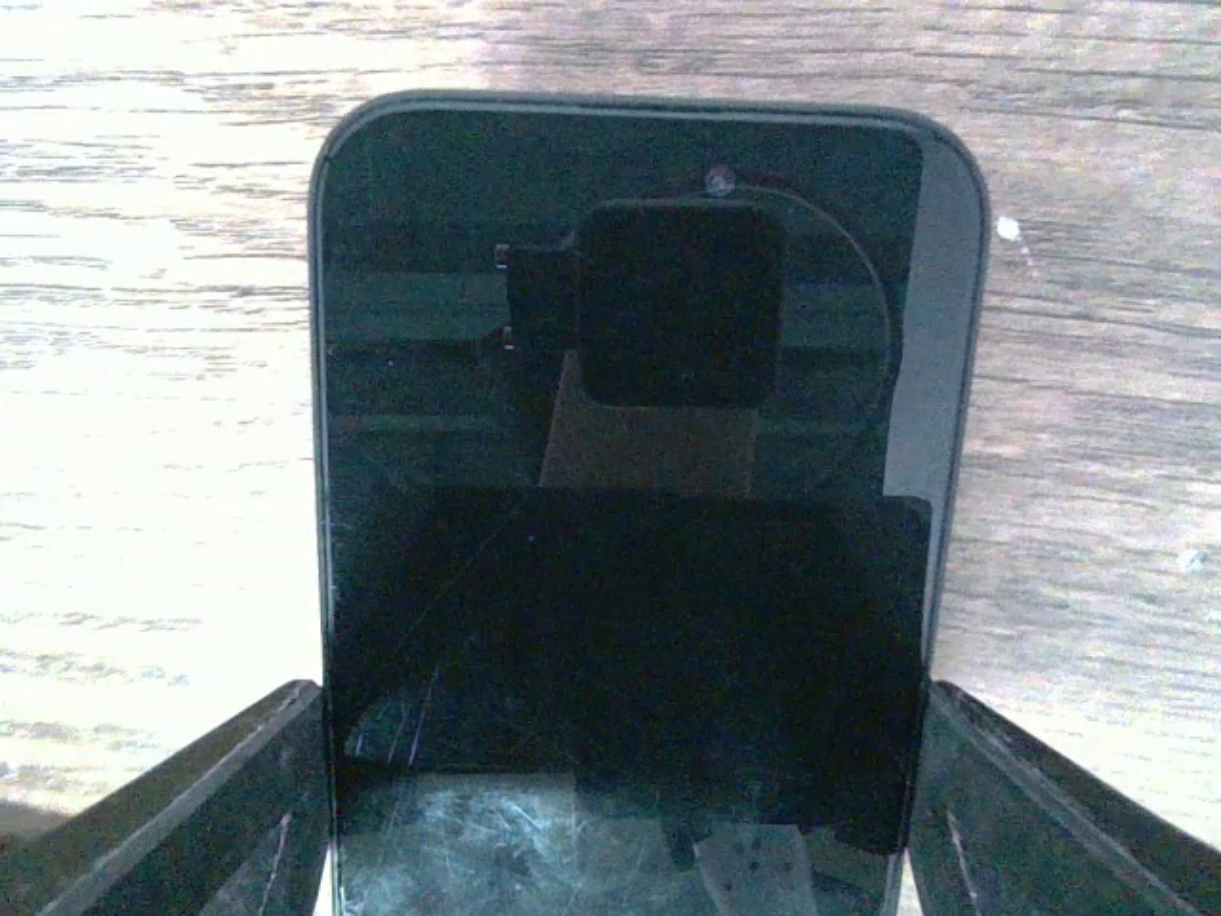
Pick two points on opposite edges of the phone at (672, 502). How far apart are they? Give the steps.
True span ~ 7.2 cm
Opposite edges: (320, 504), (951, 501)
Apparent span = sqrt((951 - 320)**2 + (504 - 501)**2) = 631 px
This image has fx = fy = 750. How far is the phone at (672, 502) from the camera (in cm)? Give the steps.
Depth = focal length * true span / apparent span = 750 * 7.2 / 631 = 8.6 cm
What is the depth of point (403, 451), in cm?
8.3
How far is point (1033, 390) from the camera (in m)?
0.102
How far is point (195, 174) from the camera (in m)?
0.112
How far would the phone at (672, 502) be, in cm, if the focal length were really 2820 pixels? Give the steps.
Depth = focal length * true span / apparent span = 2820 * 7.2 / 631 = 32.2 cm
